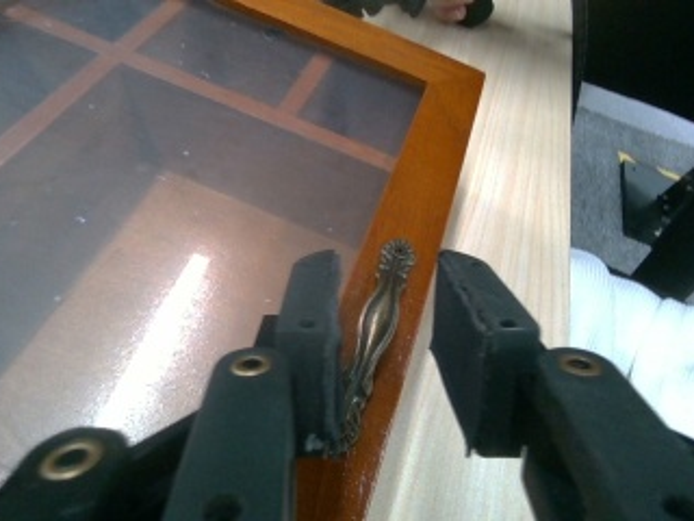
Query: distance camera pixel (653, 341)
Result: ~12.2 inches
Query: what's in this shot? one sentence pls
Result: A dark two-jaw gripper is positioned around an ornate metal handle on a wood-framed glass panel, with a pale wood-grain surface beside it.
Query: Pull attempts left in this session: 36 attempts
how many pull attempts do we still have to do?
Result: 36 attempts left
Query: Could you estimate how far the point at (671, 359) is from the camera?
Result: ~11.9 inches
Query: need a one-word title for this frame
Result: Gripping
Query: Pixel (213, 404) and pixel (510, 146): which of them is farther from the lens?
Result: pixel (510, 146)
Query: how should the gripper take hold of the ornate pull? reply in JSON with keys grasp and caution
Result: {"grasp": "close the jaws on both sides of the raised middle of the handle", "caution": "pull gently and avoid pressing on the glass"}
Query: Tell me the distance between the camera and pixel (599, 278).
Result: ~12.7 inches
